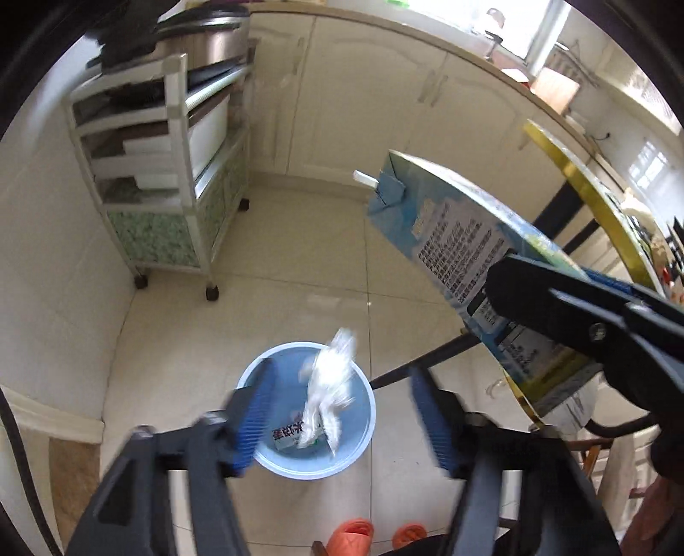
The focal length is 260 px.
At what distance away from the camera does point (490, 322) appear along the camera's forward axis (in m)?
0.102

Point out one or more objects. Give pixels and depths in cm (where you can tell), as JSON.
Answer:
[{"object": "light blue bin", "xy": [290, 385]}, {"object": "crumpled clear plastic wrapper", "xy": [327, 384]}, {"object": "white shelf cart", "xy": [163, 180], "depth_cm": 41.9}]

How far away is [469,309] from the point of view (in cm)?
11.2

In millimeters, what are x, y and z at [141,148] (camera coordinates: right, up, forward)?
(-394, 290, 341)

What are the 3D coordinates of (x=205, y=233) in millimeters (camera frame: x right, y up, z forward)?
(-345, 162, 585)

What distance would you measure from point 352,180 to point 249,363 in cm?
78.0

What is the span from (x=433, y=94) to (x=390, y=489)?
118.0 cm

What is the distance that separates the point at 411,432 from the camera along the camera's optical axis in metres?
0.648

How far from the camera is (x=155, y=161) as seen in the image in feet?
1.220

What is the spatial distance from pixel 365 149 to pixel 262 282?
60.2 cm

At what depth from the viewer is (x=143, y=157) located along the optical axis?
0.360m

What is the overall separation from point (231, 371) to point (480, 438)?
2.239 feet

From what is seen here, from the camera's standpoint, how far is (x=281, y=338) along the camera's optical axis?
72.1cm

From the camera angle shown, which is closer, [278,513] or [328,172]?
[278,513]

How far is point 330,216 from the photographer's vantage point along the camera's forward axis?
3.290 feet

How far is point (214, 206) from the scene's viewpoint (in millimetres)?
609

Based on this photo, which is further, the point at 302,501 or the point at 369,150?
the point at 369,150

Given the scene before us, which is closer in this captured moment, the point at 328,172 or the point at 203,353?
the point at 203,353
